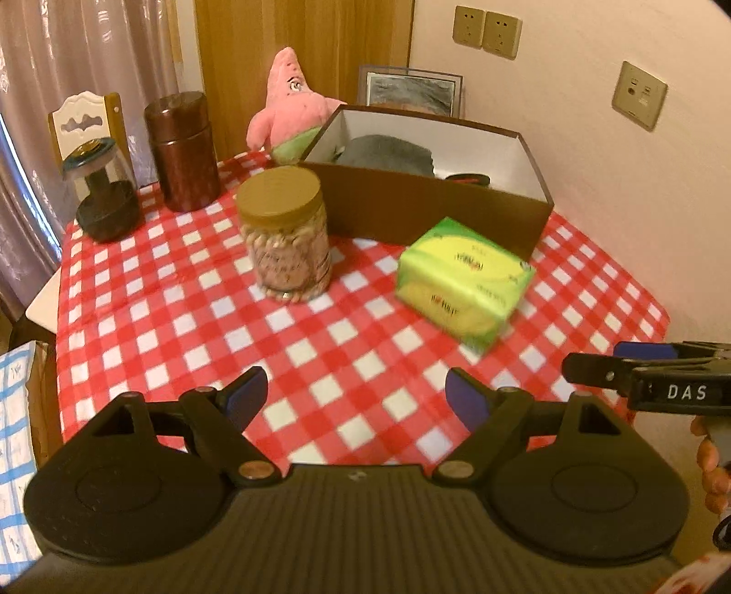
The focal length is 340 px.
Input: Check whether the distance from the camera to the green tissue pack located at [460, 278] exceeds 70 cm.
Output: Nope
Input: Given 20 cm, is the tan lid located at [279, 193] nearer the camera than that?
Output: Nope
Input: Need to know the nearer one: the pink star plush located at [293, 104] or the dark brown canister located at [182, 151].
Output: The dark brown canister
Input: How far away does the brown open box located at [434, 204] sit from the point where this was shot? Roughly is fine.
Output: Around 42 cm
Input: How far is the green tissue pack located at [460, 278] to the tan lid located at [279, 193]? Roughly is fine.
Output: Around 20 cm
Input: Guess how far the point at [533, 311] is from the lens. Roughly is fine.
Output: Around 41 cm
